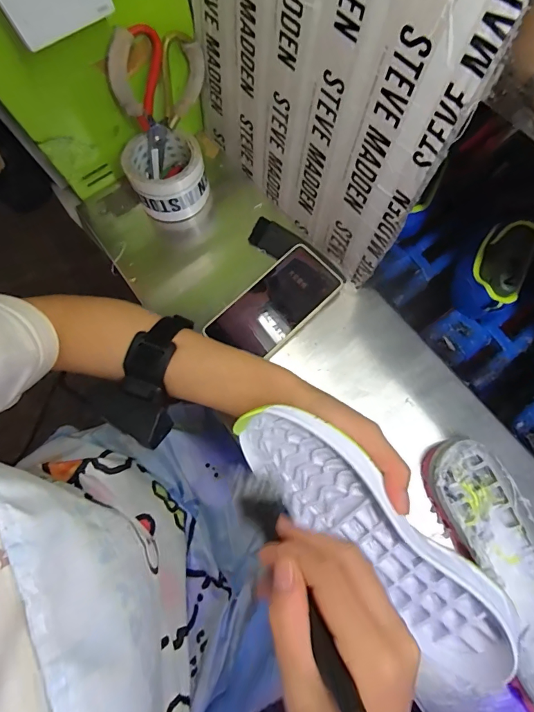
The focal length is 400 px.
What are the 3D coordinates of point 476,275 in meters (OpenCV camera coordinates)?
(0.251, -0.098, 0.469)

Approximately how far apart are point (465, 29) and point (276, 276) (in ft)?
1.01

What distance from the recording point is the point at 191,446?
1.853 feet

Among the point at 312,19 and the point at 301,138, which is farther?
the point at 301,138

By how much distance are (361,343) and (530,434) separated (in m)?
0.22

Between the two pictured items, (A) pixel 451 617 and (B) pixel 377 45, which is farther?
(A) pixel 451 617

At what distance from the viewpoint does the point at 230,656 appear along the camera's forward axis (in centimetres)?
48.3

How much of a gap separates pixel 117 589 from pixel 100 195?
486 millimetres

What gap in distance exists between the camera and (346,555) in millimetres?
241

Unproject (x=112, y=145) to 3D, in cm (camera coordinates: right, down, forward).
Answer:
(-20.4, -27.9, 50.4)

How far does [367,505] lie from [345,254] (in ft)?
0.92

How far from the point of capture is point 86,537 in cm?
28.5

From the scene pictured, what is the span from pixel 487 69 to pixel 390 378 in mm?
316

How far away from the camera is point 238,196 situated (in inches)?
26.58

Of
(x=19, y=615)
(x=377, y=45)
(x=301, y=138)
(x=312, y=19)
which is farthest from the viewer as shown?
(x=301, y=138)

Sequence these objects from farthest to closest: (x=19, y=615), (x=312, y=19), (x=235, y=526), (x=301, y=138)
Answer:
(x=235, y=526), (x=301, y=138), (x=312, y=19), (x=19, y=615)

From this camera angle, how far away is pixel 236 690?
0.48 m

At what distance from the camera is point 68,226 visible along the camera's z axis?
2.053 ft

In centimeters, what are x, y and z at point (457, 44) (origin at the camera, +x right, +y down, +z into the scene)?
(11.8, -19.2, 22.3)

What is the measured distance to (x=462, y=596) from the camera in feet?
0.98

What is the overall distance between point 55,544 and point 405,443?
0.34m

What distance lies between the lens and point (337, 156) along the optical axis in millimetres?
370

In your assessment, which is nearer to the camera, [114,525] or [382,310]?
[114,525]
